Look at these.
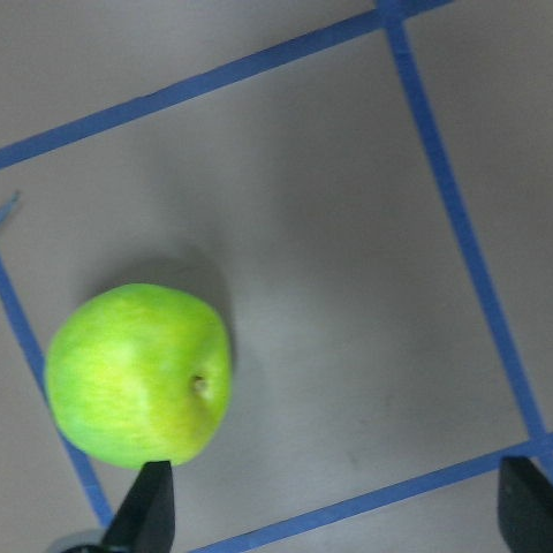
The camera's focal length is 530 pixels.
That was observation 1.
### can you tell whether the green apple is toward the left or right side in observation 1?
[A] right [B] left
[B]

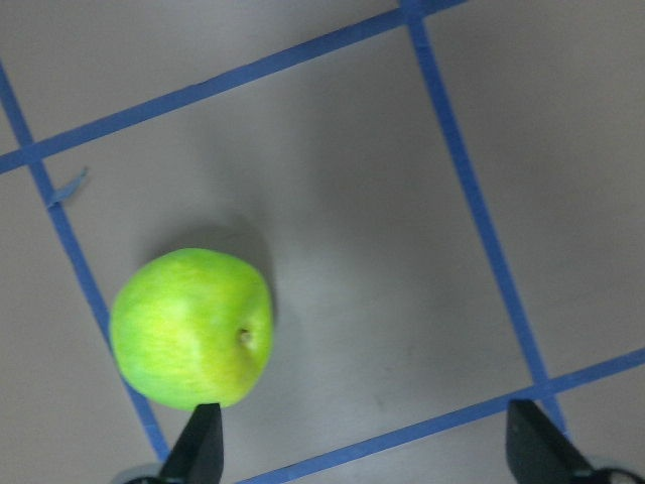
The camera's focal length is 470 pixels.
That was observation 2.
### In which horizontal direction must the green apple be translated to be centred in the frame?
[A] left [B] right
[B]

